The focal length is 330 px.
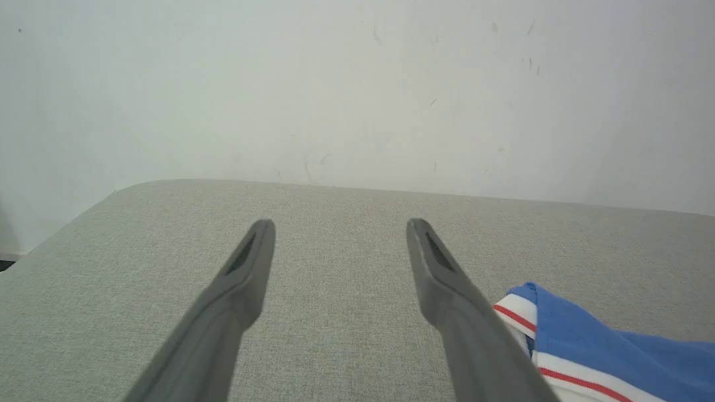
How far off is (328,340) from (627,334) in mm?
243

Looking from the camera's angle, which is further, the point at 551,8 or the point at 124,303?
the point at 551,8

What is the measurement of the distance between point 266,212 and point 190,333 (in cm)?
37.4

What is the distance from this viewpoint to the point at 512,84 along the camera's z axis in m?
0.586

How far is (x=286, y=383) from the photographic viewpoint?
0.745ft

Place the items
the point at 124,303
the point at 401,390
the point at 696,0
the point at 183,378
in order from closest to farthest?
1. the point at 183,378
2. the point at 401,390
3. the point at 124,303
4. the point at 696,0

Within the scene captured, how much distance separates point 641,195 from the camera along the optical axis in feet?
2.338

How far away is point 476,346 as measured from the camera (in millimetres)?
65

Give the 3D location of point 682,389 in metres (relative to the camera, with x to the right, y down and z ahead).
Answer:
(0.225, 0.131, 0.221)

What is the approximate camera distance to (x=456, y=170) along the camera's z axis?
0.677 metres

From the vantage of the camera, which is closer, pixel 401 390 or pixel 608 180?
pixel 401 390

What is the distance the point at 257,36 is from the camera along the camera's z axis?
53.7 cm

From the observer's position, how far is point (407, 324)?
10.70 inches

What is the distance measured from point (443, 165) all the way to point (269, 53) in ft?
1.300

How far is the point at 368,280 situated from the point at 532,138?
510mm

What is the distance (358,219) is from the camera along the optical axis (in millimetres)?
418

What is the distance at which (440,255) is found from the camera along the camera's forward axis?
3.49 inches

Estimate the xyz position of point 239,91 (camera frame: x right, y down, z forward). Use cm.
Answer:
(-21.8, -20.2, 58.6)

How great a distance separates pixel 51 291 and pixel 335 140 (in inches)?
18.42

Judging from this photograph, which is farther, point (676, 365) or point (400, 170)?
point (400, 170)

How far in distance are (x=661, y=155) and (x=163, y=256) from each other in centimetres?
91.2

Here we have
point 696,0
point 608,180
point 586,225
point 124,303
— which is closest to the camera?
point 124,303

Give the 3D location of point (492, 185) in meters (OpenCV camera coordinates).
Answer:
(0.286, -0.034, 0.695)
